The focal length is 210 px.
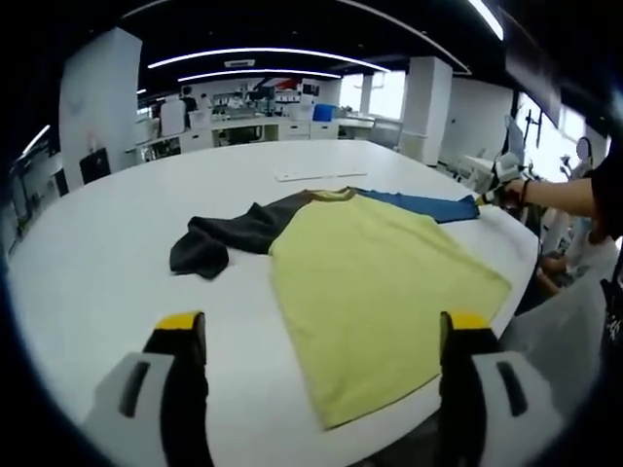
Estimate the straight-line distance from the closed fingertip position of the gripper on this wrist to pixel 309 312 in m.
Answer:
0.109

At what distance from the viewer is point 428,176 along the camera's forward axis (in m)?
0.739

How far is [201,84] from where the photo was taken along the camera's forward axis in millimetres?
4523

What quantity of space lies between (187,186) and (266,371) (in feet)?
1.820

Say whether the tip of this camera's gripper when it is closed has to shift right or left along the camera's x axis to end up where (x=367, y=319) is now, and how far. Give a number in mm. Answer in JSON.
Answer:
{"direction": "right", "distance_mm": 58}

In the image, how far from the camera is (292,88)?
567.3cm

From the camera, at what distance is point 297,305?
0.230 metres

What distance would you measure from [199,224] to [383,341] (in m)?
0.316

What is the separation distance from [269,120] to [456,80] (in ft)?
15.878

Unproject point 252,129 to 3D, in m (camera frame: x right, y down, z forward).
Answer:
(-1.104, -1.622, 2.952)

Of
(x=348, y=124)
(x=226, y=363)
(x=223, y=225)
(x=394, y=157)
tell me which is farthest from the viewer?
(x=348, y=124)

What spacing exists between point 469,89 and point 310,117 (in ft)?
14.023

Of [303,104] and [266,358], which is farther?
[303,104]

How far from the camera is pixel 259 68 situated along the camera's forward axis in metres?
4.832

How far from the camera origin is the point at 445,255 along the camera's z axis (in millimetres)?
323

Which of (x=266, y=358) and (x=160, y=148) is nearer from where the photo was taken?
(x=266, y=358)

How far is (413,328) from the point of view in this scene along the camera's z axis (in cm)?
20.5

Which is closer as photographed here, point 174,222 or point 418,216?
point 174,222

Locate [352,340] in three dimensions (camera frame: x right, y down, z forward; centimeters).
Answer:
(3.5, 11.9, 19.5)

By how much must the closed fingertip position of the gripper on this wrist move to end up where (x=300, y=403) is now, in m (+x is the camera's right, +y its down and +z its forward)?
(-0.015, 0.106, 0.010)

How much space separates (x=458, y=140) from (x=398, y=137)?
279.9cm

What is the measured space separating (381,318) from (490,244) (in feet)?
1.196

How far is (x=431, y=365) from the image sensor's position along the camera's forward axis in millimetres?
162

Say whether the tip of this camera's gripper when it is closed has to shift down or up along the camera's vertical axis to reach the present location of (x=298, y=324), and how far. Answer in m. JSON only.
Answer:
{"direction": "down", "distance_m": 0.055}

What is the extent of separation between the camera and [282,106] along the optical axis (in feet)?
17.062

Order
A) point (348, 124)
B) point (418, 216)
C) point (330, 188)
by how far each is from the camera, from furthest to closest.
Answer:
point (348, 124), point (330, 188), point (418, 216)

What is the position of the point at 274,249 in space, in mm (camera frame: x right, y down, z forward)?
(-69, 31, 307)
